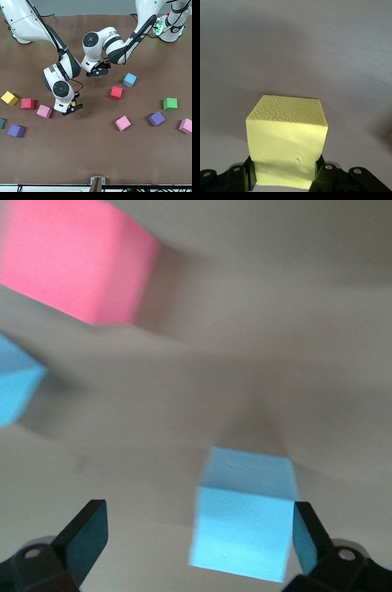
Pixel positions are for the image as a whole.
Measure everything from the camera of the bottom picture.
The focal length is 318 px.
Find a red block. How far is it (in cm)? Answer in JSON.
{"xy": [75, 260], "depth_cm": 16.5}
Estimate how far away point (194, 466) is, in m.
0.250
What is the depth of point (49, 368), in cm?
24.7
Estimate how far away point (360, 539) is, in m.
0.248
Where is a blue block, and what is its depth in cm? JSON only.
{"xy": [245, 514], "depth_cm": 18.7}
